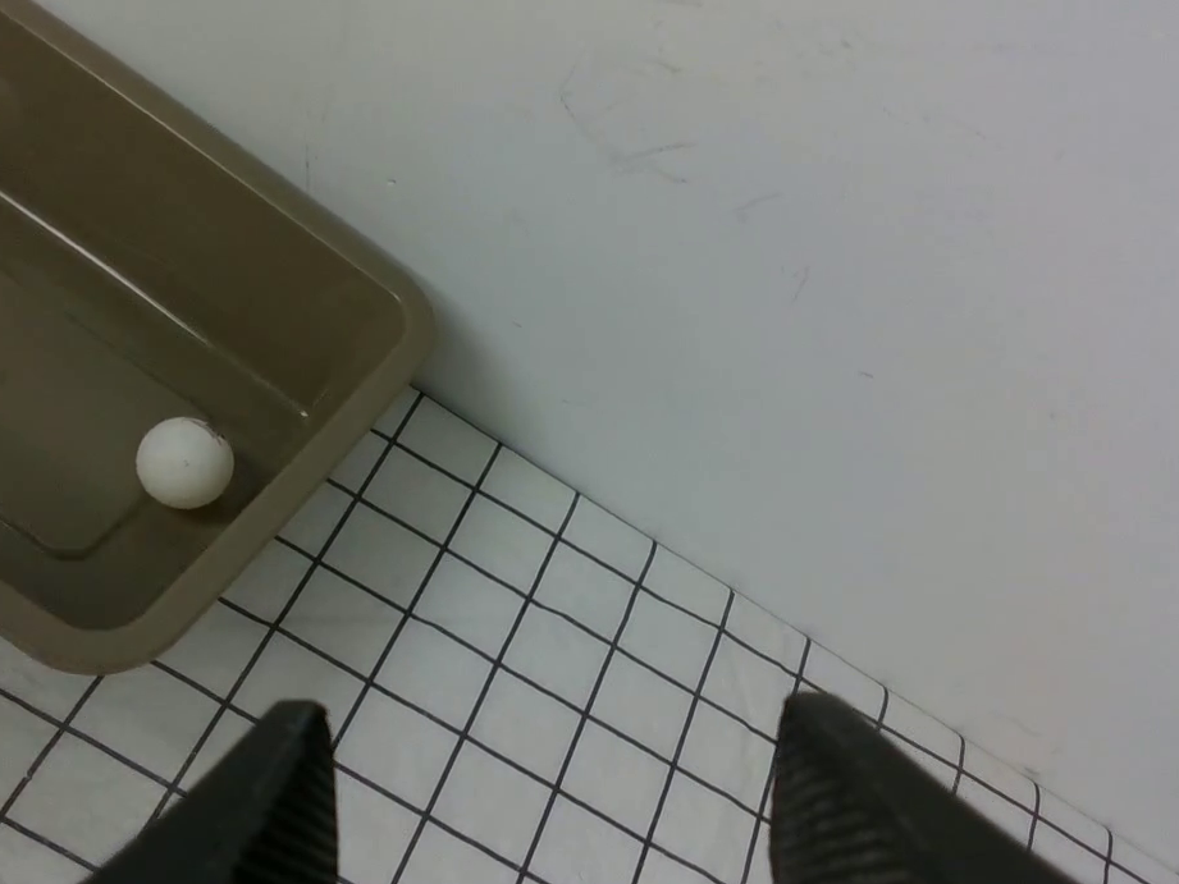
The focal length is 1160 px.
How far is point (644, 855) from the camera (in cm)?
51.1
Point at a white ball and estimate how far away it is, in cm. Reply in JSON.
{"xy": [183, 456], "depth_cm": 48.6}
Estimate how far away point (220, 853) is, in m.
0.086
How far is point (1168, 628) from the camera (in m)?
0.500
